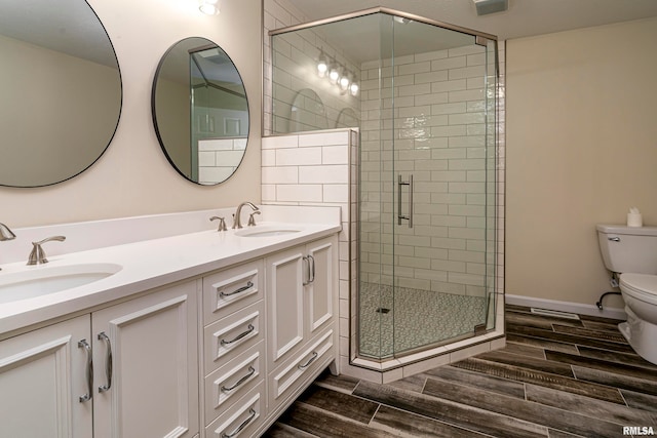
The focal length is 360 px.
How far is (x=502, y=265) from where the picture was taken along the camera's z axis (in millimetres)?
2906

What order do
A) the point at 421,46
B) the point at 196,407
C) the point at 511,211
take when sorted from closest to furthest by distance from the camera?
the point at 196,407
the point at 421,46
the point at 511,211

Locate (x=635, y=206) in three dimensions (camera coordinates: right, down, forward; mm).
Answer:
(2381, -95, 2752)

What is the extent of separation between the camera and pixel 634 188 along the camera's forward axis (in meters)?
2.75

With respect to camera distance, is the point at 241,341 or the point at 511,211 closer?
the point at 241,341

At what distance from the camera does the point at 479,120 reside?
271 centimetres

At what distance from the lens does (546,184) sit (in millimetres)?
3020

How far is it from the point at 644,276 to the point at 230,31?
10.0 ft

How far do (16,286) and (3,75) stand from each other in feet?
2.17

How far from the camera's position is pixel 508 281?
3.23m

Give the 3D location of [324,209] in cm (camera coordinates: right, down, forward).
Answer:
(-2, -5, 205)

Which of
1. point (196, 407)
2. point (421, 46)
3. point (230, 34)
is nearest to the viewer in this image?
point (196, 407)

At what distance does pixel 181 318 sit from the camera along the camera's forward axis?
105 centimetres

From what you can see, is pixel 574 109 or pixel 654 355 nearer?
pixel 654 355

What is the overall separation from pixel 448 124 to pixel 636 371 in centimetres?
201

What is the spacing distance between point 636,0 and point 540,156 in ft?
3.84

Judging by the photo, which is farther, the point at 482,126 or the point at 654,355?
the point at 482,126

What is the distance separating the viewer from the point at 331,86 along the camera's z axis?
101 inches

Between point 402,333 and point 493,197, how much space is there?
1350mm

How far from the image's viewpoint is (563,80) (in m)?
2.92

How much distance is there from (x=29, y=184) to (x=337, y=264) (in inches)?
55.2

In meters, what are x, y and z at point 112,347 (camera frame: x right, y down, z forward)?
(-0.52, 0.31, 0.85)

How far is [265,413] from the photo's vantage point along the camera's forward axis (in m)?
1.45
